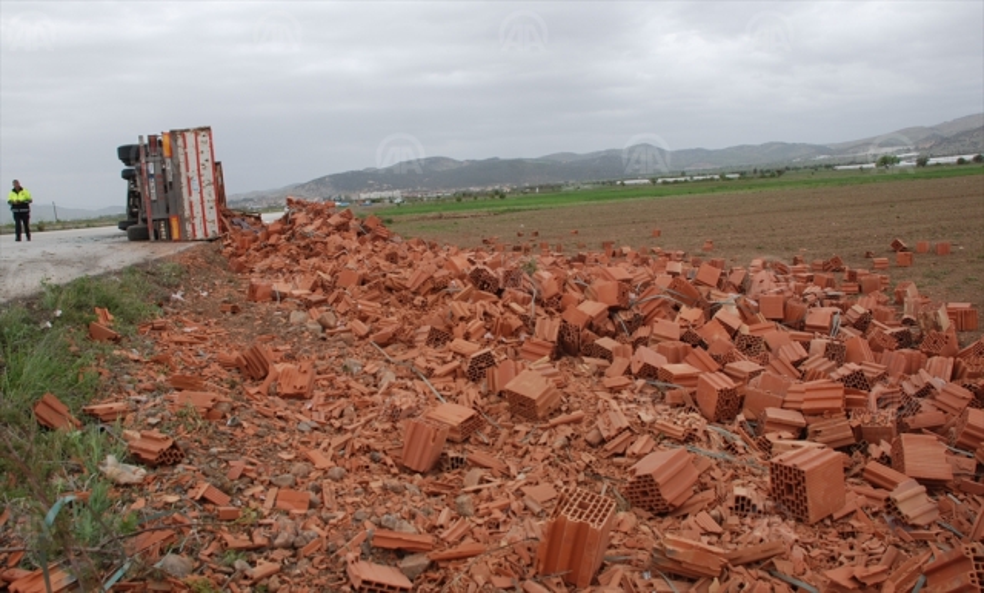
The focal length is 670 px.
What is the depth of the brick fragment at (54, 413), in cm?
456.6
